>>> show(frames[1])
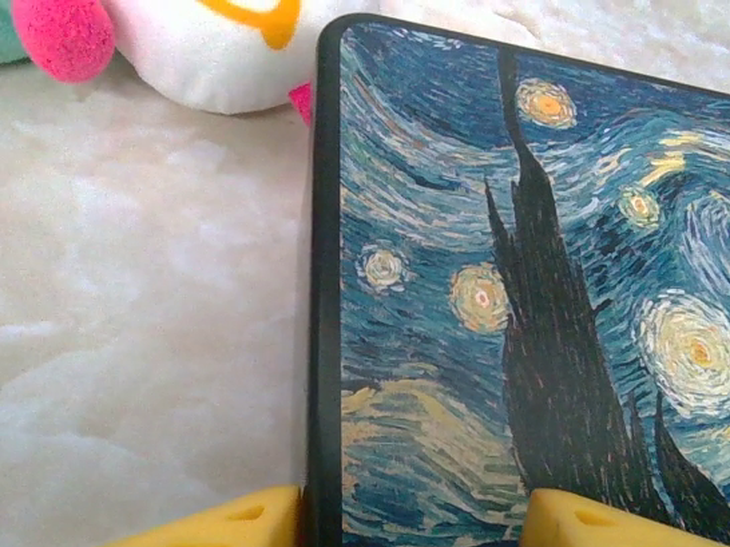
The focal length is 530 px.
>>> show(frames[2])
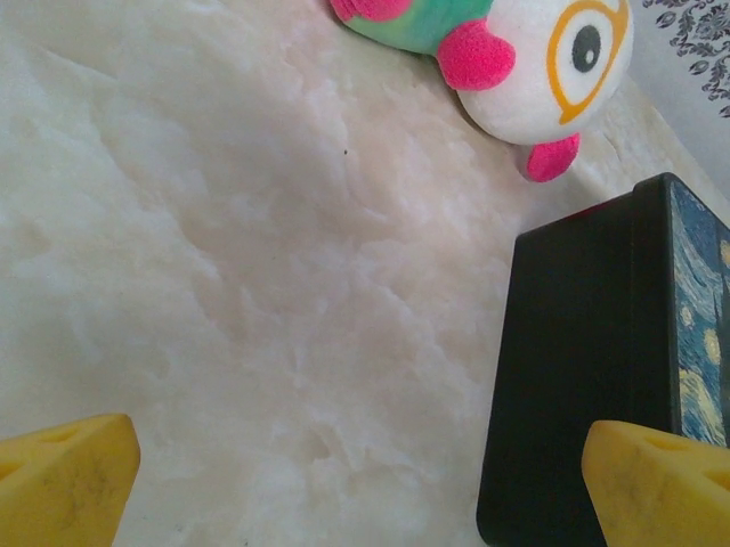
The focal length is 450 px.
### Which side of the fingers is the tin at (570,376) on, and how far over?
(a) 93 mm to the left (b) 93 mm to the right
(b)

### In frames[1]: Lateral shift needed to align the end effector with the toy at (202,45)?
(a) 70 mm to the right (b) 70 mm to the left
(b)

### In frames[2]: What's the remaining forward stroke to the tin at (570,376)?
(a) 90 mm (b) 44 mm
(a)

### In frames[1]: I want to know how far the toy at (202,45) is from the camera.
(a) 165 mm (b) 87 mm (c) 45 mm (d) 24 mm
(a)

